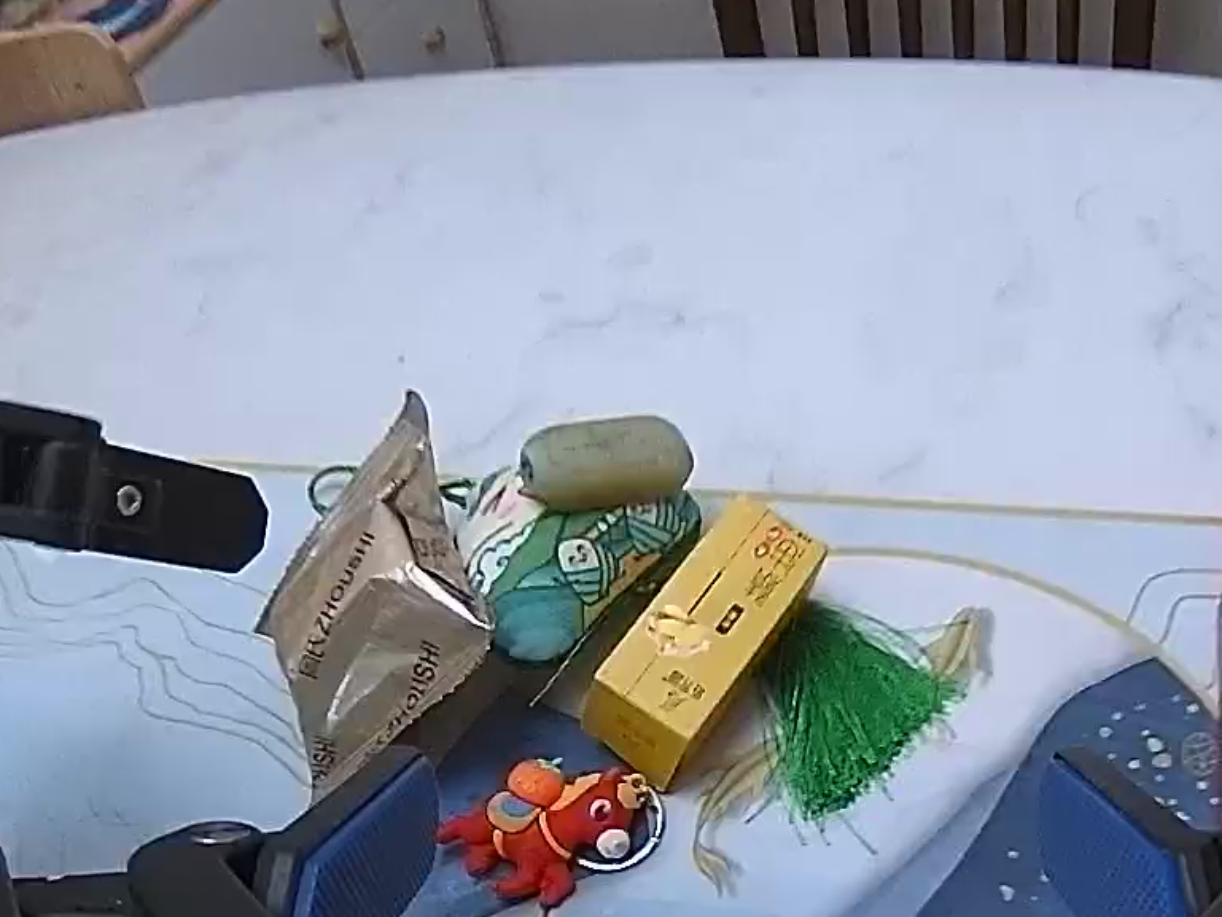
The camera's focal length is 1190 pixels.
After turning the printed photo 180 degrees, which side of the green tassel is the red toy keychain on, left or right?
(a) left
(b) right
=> b
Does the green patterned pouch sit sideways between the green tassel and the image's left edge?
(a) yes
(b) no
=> a
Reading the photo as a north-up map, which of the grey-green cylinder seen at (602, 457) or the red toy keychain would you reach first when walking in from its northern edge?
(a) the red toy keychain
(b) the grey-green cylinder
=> b
